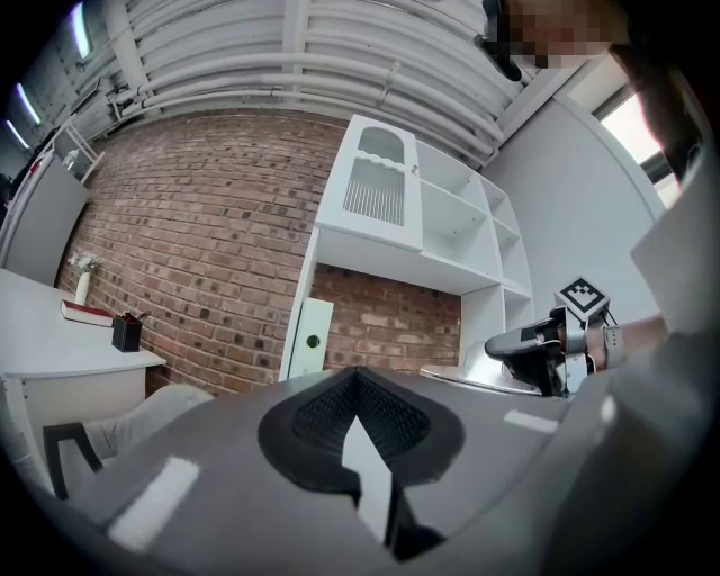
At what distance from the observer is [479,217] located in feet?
2.18

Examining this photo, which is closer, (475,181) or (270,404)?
(270,404)

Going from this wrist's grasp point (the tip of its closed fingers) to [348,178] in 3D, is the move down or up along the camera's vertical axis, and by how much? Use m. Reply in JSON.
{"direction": "up", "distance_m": 0.373}

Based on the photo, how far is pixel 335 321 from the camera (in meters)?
0.67

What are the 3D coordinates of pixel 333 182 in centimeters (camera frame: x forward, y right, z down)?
(44.2, -6.6, -29.2)

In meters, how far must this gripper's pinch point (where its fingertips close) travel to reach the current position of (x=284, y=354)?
0.28

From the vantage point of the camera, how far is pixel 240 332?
57.0 cm

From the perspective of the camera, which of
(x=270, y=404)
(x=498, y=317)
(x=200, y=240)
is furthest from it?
(x=200, y=240)

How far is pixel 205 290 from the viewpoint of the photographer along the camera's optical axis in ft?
1.85

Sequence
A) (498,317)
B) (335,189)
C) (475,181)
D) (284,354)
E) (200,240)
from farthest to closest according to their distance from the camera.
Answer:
(475,181) > (200,240) > (498,317) > (335,189) > (284,354)

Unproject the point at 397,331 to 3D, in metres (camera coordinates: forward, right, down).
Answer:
(0.728, 0.183, 0.208)

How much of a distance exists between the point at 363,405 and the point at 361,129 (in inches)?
33.37

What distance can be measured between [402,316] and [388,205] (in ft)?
1.59

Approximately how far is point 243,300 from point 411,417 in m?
0.72

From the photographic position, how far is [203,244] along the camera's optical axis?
599 millimetres

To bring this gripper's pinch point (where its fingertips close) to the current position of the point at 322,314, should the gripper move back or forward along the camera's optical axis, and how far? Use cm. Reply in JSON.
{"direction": "forward", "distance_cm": 23.6}

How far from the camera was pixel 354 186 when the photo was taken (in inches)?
18.26

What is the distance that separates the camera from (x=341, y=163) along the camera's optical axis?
0.47 m

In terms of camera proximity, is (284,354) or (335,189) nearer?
(284,354)

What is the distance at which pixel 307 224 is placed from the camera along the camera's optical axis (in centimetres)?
74.4

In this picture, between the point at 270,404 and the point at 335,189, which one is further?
the point at 335,189

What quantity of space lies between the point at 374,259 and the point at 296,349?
1.192 ft

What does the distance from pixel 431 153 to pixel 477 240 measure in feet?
1.63

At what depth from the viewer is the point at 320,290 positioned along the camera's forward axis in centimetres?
68.6

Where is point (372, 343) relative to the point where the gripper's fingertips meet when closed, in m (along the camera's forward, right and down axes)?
(0.578, 0.061, 0.195)

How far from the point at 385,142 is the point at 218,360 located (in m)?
1.09

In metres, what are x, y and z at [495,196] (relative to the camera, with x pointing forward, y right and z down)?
(0.822, 0.877, -0.559)
